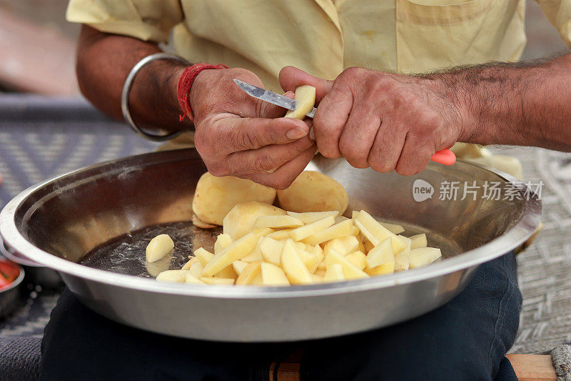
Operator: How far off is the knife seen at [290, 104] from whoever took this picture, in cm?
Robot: Close to 58.8 cm.
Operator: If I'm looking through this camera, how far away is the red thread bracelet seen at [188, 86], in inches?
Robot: I'd estimate 27.1 in.
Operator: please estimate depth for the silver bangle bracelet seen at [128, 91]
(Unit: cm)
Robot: The camera is 77.3 cm from the silver bangle bracelet seen at [128, 91].
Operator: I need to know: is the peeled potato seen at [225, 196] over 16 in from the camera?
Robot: Yes.
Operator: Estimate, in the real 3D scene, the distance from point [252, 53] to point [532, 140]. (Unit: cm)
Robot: I'd say 26.3 cm.
